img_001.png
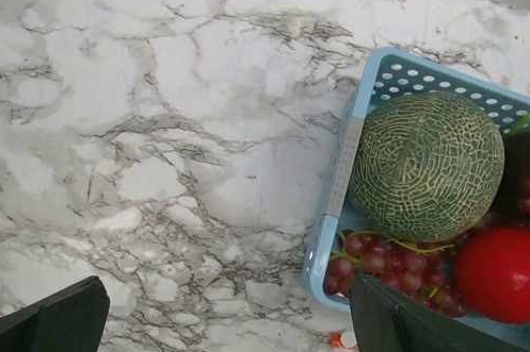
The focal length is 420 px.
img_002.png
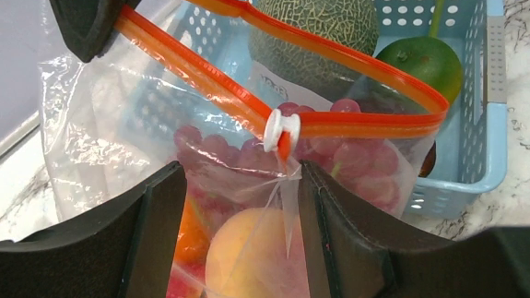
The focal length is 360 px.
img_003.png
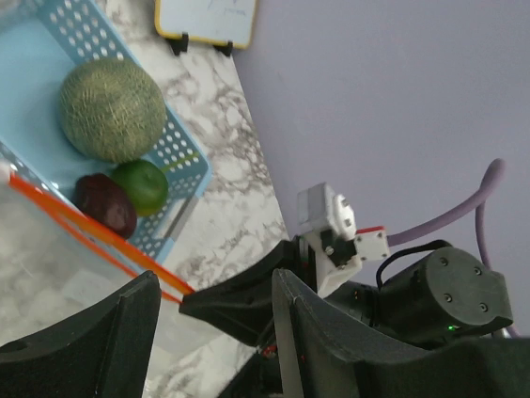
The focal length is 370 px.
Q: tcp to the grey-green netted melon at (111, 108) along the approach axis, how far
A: About 260 mm.
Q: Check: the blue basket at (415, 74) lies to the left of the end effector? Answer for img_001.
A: No.
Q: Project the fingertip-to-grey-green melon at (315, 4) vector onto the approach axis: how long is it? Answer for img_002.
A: About 169 mm.
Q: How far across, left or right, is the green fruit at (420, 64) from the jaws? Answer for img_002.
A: 140 mm right.
